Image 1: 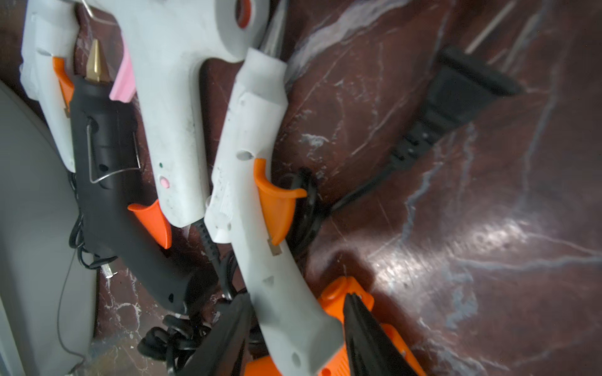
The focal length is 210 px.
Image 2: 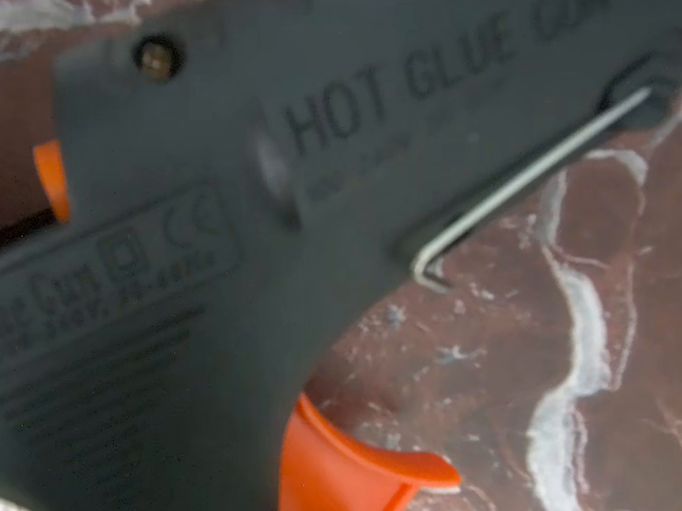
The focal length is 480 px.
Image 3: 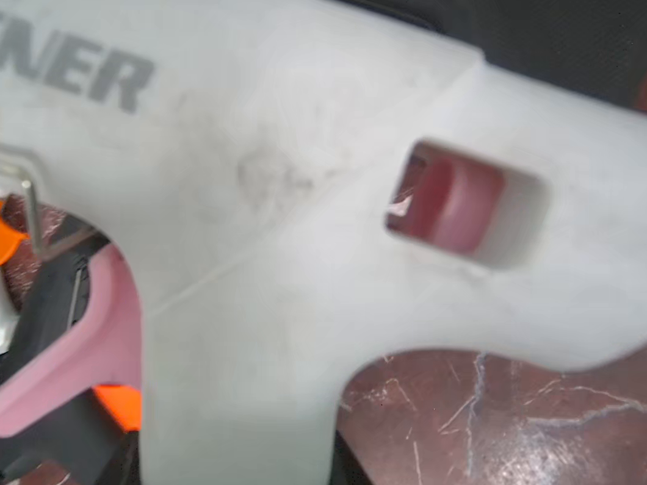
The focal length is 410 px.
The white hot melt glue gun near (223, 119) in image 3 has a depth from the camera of 5 cm.
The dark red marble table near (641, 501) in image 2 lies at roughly 14 cm from the camera.
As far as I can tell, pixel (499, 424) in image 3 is 24 cm from the camera.
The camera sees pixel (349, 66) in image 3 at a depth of 5 cm.
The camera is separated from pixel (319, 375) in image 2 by 11 cm.
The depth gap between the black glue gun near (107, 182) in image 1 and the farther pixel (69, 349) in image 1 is 16 cm.
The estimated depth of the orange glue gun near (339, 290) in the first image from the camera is 12 cm.
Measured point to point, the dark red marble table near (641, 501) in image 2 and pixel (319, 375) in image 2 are 9 cm apart.
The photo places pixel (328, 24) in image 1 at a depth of 10 cm.
